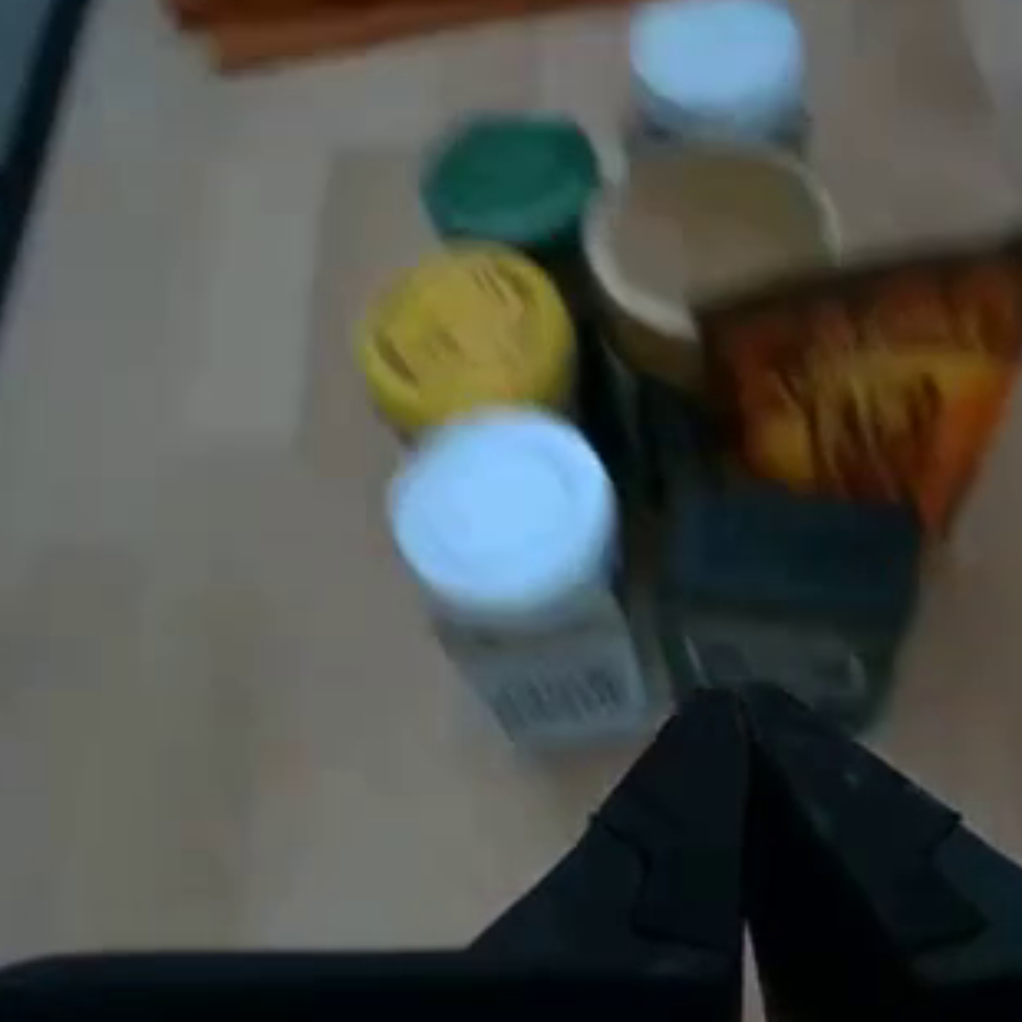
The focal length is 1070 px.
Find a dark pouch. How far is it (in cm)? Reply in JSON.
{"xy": [871, 367], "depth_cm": 24.8}
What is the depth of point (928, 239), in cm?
38.4
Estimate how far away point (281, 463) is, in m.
0.36
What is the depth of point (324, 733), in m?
0.32
